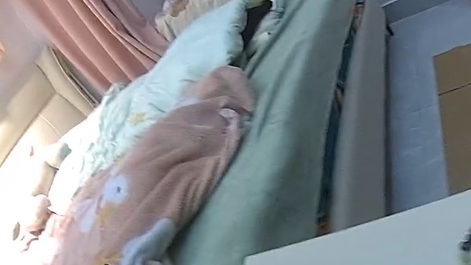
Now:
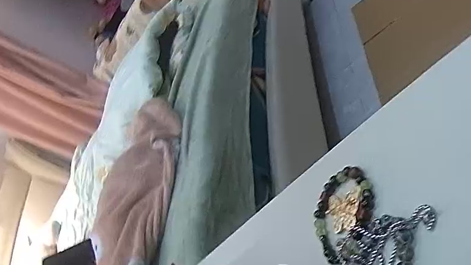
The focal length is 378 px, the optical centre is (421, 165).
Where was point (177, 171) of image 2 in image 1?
[241, 148]
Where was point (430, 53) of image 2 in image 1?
out of view
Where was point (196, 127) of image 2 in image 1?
[277, 111]
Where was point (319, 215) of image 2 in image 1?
[466, 247]
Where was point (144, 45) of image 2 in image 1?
[232, 11]
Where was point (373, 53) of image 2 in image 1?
[447, 107]
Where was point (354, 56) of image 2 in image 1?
[426, 103]
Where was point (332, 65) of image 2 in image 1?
[401, 105]
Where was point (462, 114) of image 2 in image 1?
out of view
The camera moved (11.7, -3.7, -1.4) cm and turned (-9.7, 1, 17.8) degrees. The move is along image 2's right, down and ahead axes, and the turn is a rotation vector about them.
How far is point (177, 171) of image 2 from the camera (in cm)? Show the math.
Match in image 1: (241, 148)
Lens distortion: too large to triangulate
Depth ~ 54.3 cm
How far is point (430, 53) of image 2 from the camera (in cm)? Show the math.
Match in image 1: out of view, so can't triangulate
Depth ~ 96.2 cm
